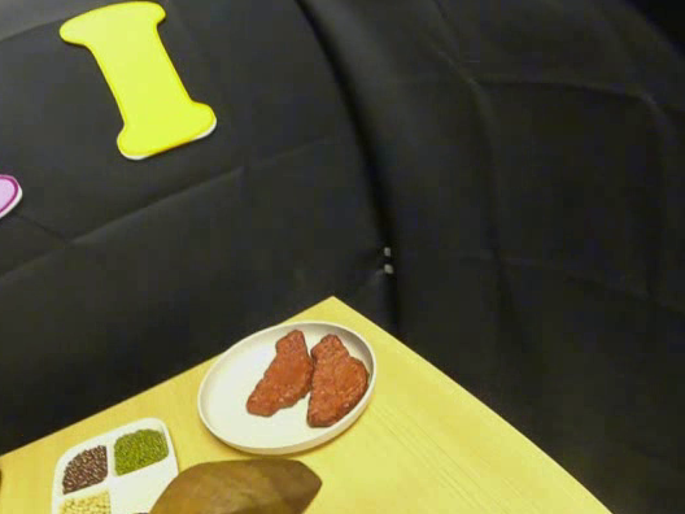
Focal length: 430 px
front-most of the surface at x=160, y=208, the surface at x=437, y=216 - the surface at x=160, y=208
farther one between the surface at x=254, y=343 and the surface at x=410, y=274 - the surface at x=410, y=274
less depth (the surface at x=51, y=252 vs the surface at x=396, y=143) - the surface at x=51, y=252
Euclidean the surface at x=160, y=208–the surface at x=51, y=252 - 178 mm
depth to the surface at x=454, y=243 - 803 mm
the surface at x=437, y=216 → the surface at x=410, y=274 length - 161 mm
